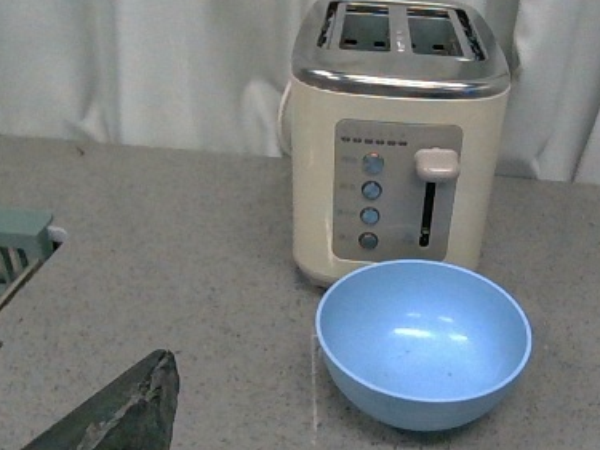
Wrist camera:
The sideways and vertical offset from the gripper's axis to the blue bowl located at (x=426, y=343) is 1in to the right and 9in down.
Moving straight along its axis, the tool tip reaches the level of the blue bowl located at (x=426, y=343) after 11in.
